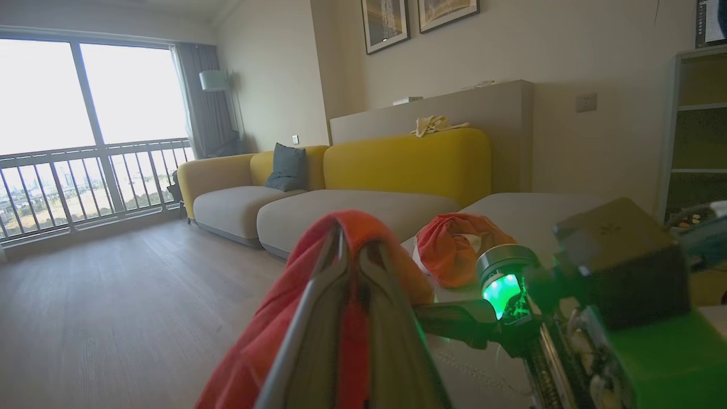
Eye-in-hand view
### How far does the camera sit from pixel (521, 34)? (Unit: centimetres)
155.7 centimetres

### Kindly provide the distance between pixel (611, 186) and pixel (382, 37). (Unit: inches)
71.5 inches

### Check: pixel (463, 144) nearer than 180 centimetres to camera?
yes

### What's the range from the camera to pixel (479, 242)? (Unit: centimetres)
58.4 centimetres

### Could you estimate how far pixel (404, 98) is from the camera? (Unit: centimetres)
217.4 centimetres

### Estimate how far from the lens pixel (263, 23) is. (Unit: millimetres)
2707 millimetres

